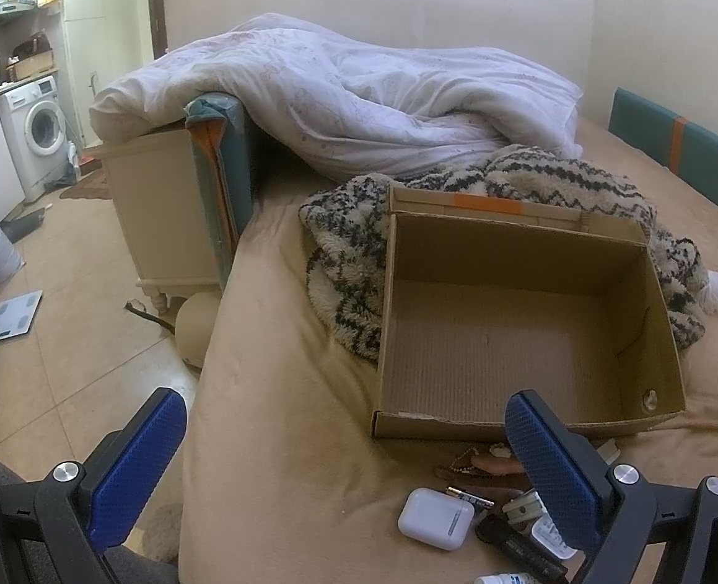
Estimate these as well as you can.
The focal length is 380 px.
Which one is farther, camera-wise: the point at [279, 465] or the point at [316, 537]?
The point at [279, 465] sits farther back.
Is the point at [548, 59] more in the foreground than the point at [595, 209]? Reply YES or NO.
NO.
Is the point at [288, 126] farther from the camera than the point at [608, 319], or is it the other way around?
The more distant is the point at [288, 126].
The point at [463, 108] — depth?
Maybe 763 millimeters.
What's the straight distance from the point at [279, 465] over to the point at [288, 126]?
That's roughly 504 millimeters.
